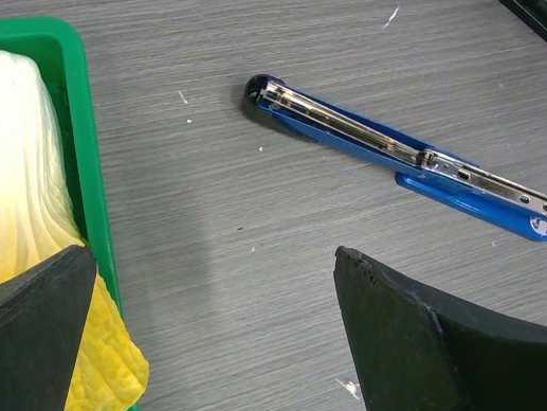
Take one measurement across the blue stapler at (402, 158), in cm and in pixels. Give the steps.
Physical size ~ 2.9 cm
Edges: (396, 174), (411, 137)
Size in pixels = sqrt((411 - 396)**2 + (174 - 137)**2) = 40 px
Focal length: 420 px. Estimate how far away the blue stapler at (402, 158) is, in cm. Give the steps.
Distance = focal length * physical size / size in pixels = 420 * 2.9 / 40 = 30.4 cm
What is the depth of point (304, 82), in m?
0.316
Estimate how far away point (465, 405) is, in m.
0.072
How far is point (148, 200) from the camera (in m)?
0.286
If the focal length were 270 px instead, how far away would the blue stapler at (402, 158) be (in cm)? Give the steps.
Distance = focal length * physical size / size in pixels = 270 * 2.9 / 40 = 19.6 cm
